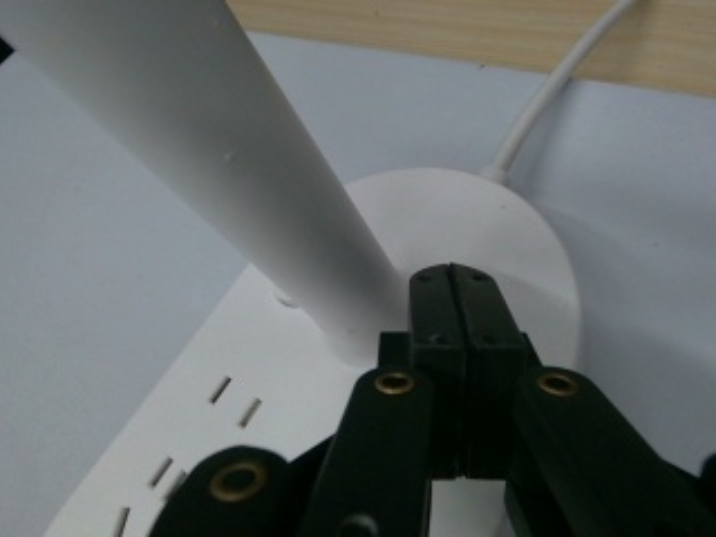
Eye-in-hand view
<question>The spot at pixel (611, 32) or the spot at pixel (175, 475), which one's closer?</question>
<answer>The spot at pixel (175, 475).</answer>
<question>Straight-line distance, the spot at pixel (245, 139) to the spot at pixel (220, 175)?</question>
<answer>About 6 millimeters.</answer>
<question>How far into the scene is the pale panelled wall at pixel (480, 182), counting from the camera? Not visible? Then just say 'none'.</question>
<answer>none</answer>
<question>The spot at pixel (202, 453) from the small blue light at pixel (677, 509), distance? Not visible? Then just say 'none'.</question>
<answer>none</answer>
